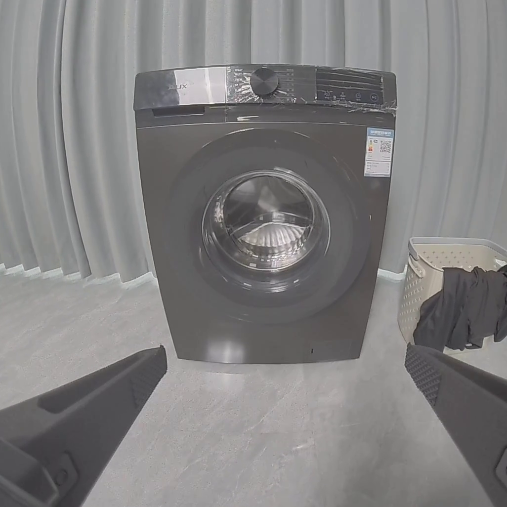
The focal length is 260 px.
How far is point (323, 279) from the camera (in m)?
0.617
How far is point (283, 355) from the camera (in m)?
0.732
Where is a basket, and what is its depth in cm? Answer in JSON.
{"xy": [420, 275], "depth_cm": 73.2}
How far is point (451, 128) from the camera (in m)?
1.037
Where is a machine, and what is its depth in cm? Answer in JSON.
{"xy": [266, 167], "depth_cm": 53.7}
